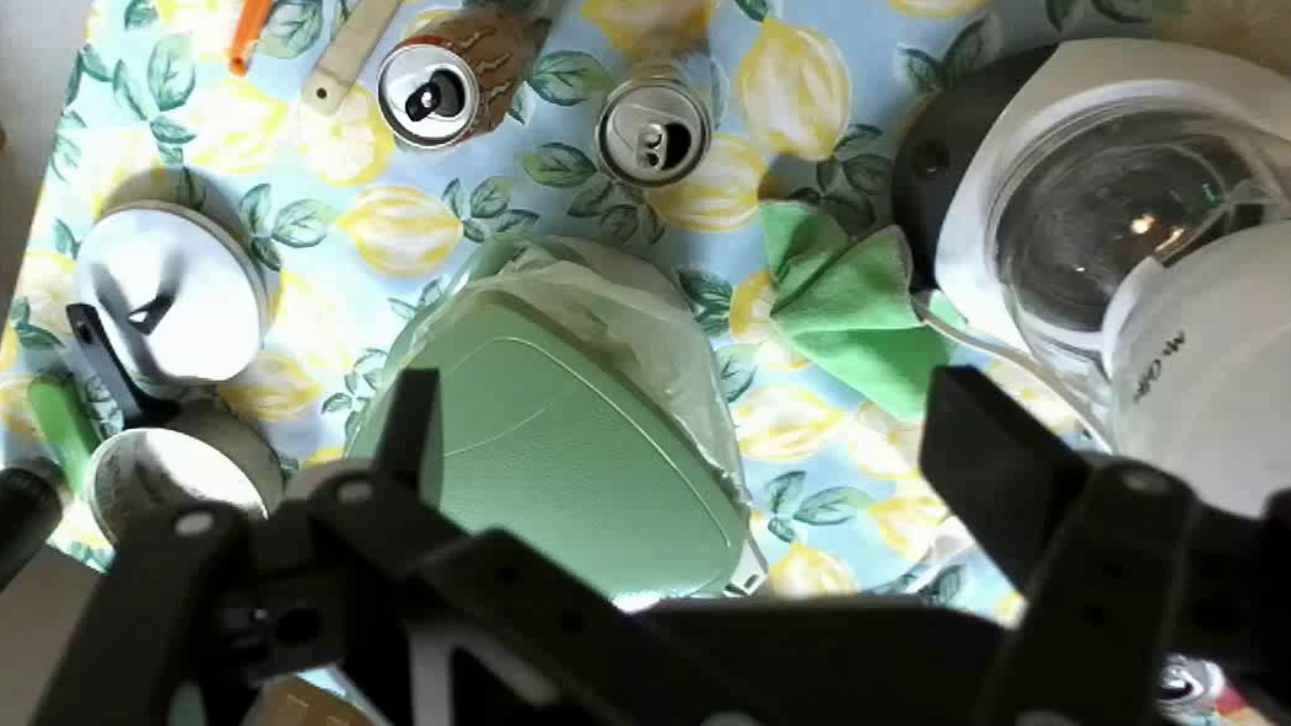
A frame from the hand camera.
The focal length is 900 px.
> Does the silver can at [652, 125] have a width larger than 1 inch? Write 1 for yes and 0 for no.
1
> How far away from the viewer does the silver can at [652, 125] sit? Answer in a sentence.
Relative to the camera, the silver can at [652, 125] sits at a depth of 17.2 inches.
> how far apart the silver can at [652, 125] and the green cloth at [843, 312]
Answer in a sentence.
The estimated distance from the green cloth at [843, 312] to the silver can at [652, 125] is 8.6 inches.
